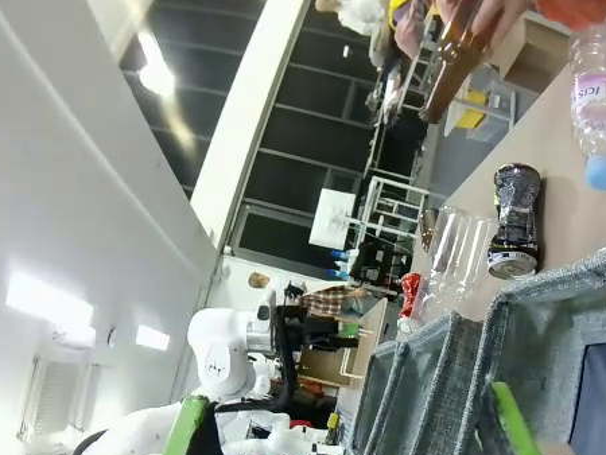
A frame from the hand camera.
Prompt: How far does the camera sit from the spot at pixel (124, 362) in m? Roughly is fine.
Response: 3.7

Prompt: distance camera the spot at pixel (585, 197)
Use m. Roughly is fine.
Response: 0.4

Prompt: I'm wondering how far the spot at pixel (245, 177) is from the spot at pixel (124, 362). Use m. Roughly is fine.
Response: 2.5

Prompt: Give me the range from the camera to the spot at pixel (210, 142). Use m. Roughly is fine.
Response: 5.3

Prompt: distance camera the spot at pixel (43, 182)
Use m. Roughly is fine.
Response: 2.4

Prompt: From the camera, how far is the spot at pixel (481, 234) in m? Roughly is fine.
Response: 0.7

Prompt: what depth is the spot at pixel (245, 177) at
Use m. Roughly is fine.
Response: 5.4

